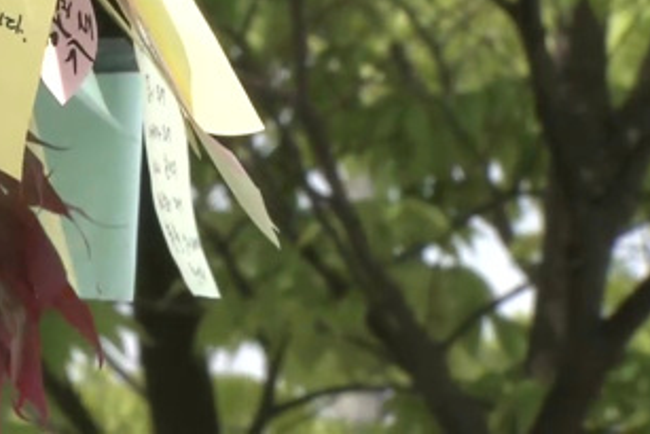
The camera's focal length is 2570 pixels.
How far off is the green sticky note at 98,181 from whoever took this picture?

0.926 m

